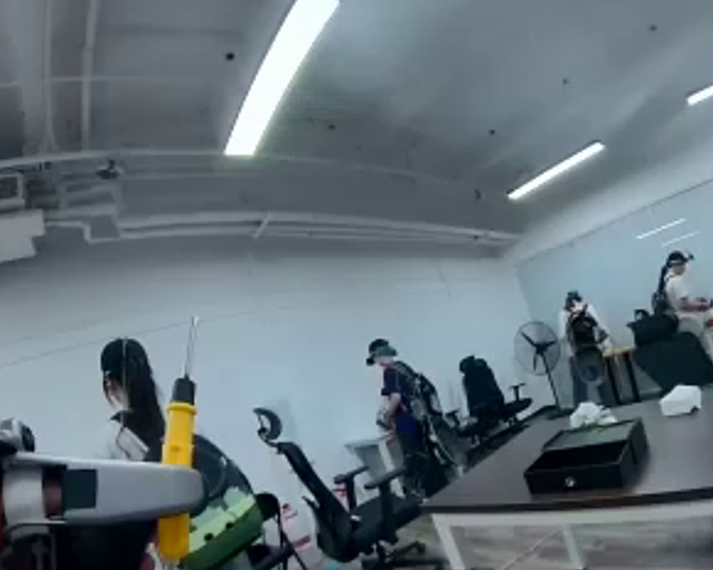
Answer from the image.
depth separation the spot at (330, 84) to the spot at (505, 342) - 146 cm
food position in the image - not visible
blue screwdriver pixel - not found
